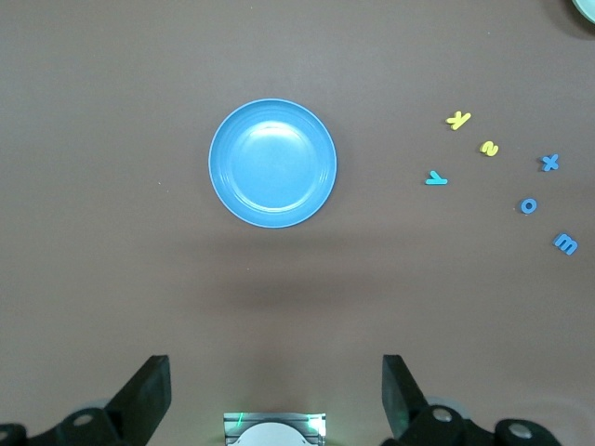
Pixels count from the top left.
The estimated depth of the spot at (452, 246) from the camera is 60.9 centimetres.
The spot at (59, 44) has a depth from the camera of 53.9 centimetres.
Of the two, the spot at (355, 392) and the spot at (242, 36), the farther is the spot at (355, 392).
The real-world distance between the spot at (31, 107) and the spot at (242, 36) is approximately 34.9 centimetres.
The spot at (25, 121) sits 56.4 centimetres from the camera.
